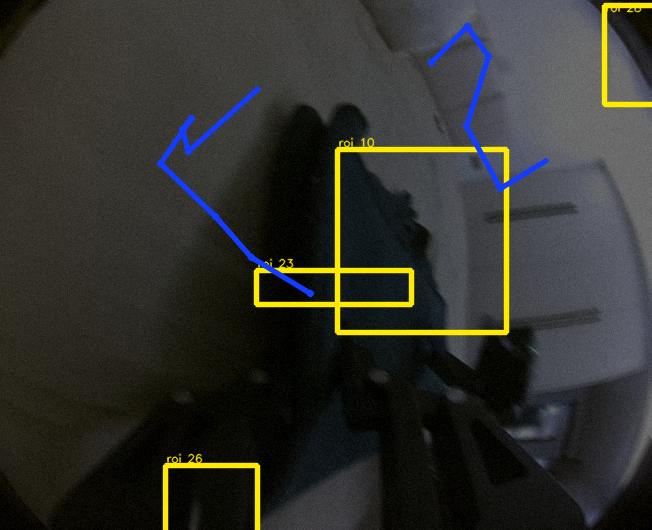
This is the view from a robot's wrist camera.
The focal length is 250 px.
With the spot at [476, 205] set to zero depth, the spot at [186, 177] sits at -196 cm.
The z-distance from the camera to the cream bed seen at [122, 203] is 7 cm.
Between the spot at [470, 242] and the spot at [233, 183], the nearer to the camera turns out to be the spot at [233, 183].
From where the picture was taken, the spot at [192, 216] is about 10 cm away.
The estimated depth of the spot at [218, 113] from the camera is 11 cm.
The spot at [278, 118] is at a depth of 15 cm.
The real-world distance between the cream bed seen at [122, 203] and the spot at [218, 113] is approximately 7 cm.
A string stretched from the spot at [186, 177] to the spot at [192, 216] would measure 2 cm.
